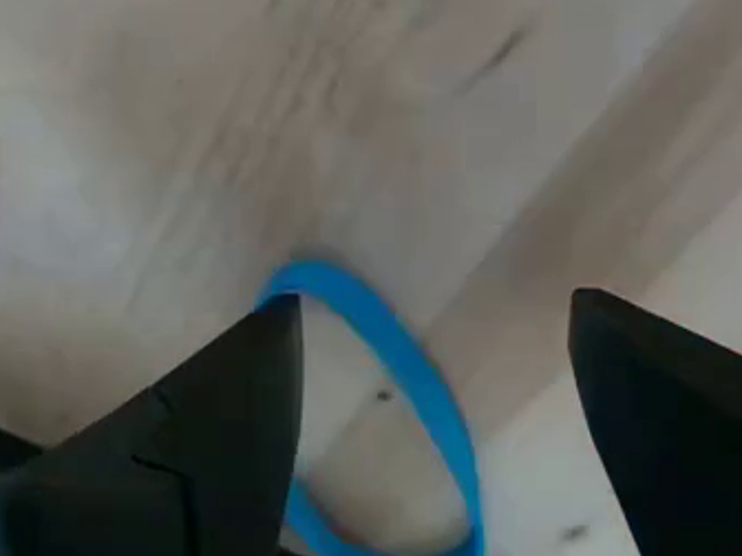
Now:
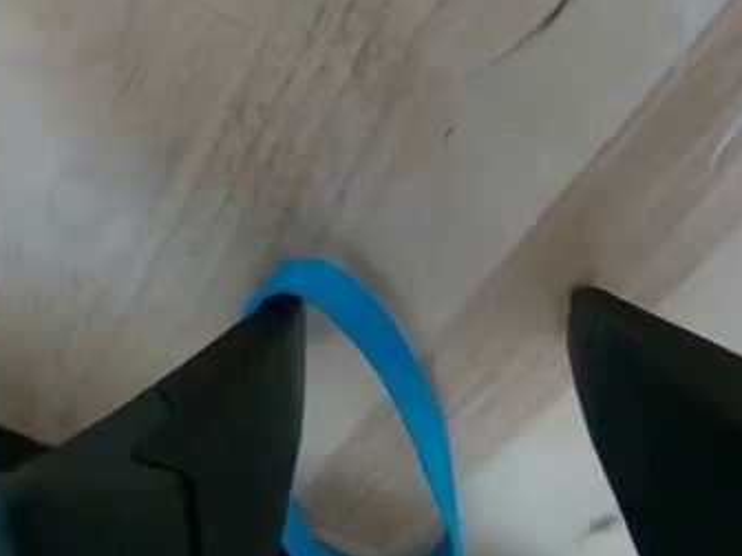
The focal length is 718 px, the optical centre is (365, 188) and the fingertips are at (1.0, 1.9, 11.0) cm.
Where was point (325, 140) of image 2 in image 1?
[302, 159]
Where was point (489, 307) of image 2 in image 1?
[472, 302]
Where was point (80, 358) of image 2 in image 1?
[81, 360]
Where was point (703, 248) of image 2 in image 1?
[673, 248]
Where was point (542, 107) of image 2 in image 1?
[501, 129]
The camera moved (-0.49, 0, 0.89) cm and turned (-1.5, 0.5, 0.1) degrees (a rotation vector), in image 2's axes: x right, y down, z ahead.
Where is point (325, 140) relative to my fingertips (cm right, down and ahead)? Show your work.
Match in image 1: (302, 159)
Lens distortion: small
Corrected for the turn = (302, 159) rotated by (1.5, -0.5, -0.1) degrees = (296, 140)
Disparity in x = 296 - 325 = -29 px
Pixels from centre = 296 - 365 = -69 px
Depth = (focal length * move right - pixels from centre * move ahead) / disparity = (718 * (-0.49) - (-69) * 0.89) / (-29) = (-351.82 - (-61.41)) / (-29) = -290.41 / (-29) = 10.0 cm
Right of the camera = (x - centre x) * depth / focal length = (325 - 365) * 10.0 / 718 = -0.6 cm
Down from the camera = (y - centre y) * depth / focal length = (140 - 188) * 10.0 / 718 = -0.7 cm
From the fingertips = (right, down, depth) - fingertips = (-0.6, -0.7, 10.0) - (1.0, 1.9, 11.0) = (-1.6, -2.6, -1.0) cm
Between the fingers? no
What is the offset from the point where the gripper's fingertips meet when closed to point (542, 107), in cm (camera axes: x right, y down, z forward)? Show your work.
Match in image 1: (501, 129)
Lens distortion: small
Corrected for the turn = (501, 129) rotated by (1.5, -0.5, -0.1) degrees = (495, 110)
Disparity in x = 495 - 542 = -47 px
Pixels from centre = 495 - 365 = 130 px
Depth = (focal length * move right - pixels from centre * move ahead) / disparity = (718 * (-0.49) - 130 * 0.89) / (-47) = (-351.82 - 115.7) / (-47) = -467.52 / (-47) = 9.9 cm
Right of the camera = (x - centre x) * depth / focal length = (542 - 365) * 9.9 / 718 = 2.4 cm
Down from the camera = (y - centre y) * depth / focal length = (107 - 188) * 9.9 / 718 = -1.1 cm
From the fingertips = (right, down, depth) - fingertips = (2.4, -1.1, 9.9) - (1.0, 1.9, 11.0) = (1.4, -3.0, -1.1) cm
Between the fingers? no
